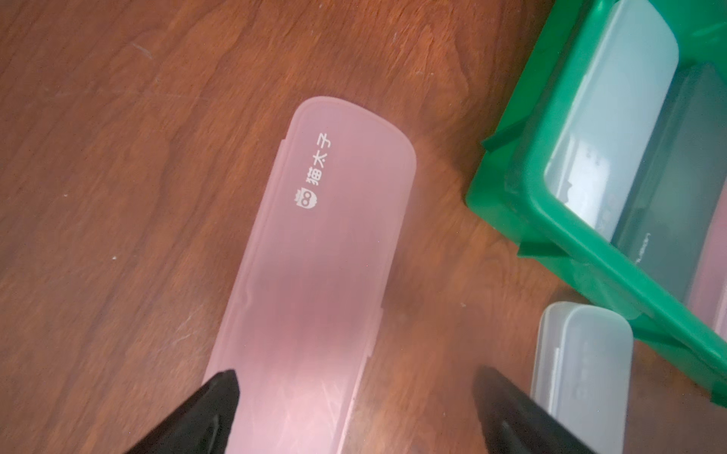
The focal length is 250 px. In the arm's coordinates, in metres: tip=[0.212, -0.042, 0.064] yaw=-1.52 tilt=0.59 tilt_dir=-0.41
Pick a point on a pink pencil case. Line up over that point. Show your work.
Pink pencil case: pixel (296, 338)
Where the gripper would land: (337, 340)
Error right in the picture: about -0.021 m
Error up in the picture: about 0.003 m
Picture right, in the arm's axes = (cos(yaw), sin(yaw)) = (cos(-1.52), sin(-1.52)) = (0.051, -0.999)
Picture up, in the arm's axes = (-sin(yaw), cos(yaw)) = (0.999, 0.051)
Move = error right * picture right + error up * picture up = -0.021 * (0.051, -0.999) + 0.003 * (0.999, 0.051) = (0.002, 0.021) m
Target = tip + move = (0.212, -0.042) + (0.002, 0.021) = (0.214, -0.021) m
Distance to move = sqrt(0.002^2 + 0.021^2) = 0.021 m
Lined up before moving (within 0.02 m)? 0.021 >= 0.02, so no
